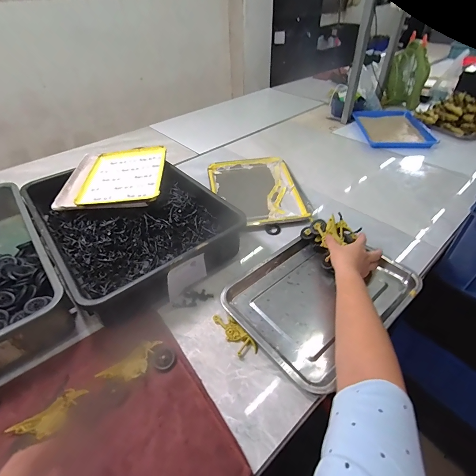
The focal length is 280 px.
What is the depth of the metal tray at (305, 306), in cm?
57.0
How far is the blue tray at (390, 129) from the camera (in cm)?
118.8
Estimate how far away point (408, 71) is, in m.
1.249
